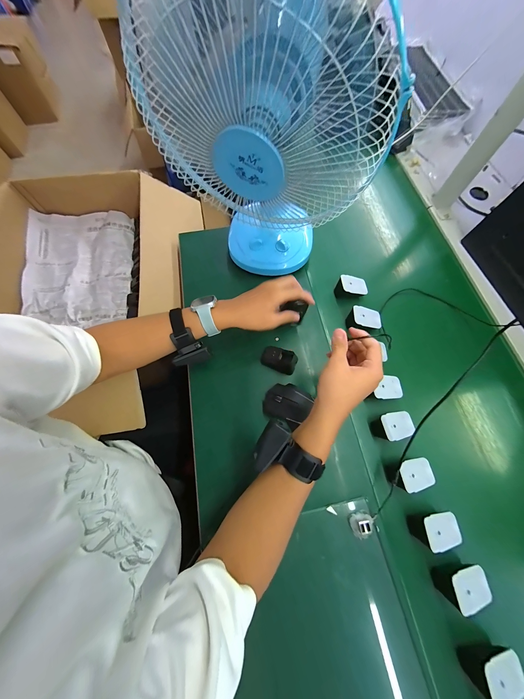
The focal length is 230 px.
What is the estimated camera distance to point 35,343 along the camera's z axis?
28.2 cm

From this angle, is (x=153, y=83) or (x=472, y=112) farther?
(x=472, y=112)

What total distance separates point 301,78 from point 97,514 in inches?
23.23

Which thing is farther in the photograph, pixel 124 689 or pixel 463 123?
pixel 463 123

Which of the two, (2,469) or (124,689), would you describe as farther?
(2,469)

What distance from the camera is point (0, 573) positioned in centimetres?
16.1

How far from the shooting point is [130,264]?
2.250 ft

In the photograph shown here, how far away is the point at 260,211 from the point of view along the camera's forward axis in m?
0.461

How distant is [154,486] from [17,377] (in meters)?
0.296

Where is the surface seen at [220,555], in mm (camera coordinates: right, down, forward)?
(-53, 265, 294)

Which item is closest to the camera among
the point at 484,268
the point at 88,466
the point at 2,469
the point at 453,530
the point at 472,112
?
the point at 2,469

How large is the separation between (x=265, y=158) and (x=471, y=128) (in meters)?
0.941

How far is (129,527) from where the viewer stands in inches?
11.84

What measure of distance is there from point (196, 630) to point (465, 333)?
2.244 feet

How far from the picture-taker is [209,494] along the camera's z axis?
37.9 centimetres

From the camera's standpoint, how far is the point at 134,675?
0.549ft

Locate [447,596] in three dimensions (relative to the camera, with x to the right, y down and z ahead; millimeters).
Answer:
(270, 359, 332)

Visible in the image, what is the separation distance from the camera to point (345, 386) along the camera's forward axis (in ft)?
1.003

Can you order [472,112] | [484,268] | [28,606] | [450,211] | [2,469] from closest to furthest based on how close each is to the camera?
[28,606] → [2,469] → [484,268] → [450,211] → [472,112]

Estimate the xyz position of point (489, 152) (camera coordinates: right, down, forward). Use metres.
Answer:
(0.515, -0.446, 0.517)

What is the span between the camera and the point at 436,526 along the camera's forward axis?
1.149ft

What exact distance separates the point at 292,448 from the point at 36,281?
0.817 m

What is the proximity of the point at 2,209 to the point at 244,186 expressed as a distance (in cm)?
77.9
